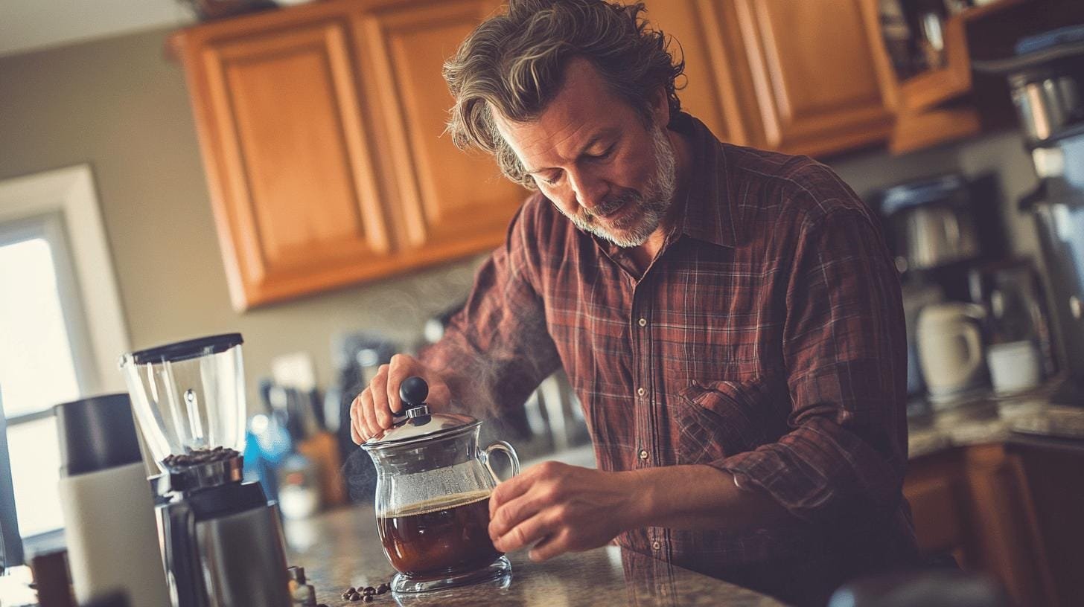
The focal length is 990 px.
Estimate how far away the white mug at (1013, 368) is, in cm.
261.7
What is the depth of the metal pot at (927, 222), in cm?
300.4
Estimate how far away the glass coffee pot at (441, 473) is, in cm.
121.0
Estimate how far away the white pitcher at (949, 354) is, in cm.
273.0
